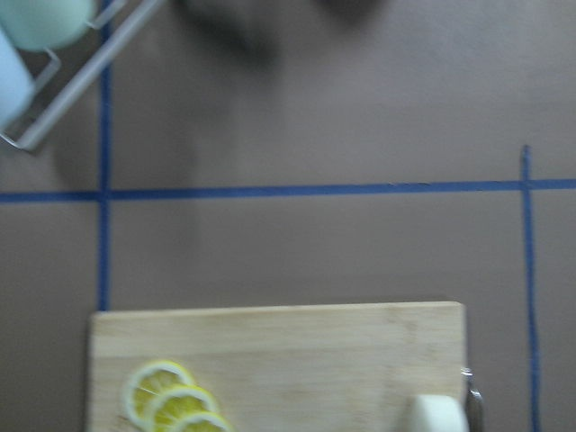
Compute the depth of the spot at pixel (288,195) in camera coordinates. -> approximately 39.7 cm
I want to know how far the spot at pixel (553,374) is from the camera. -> approximately 40.4 cm
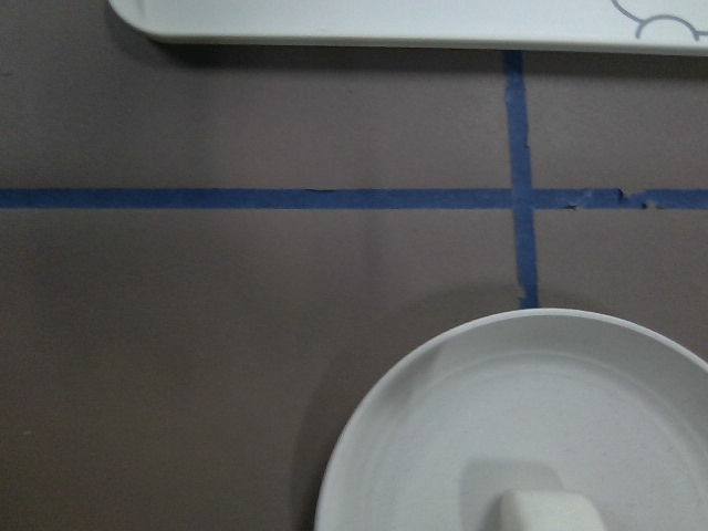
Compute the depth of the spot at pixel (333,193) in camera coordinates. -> approximately 24.9 cm
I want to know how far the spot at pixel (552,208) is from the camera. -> approximately 24.6 cm
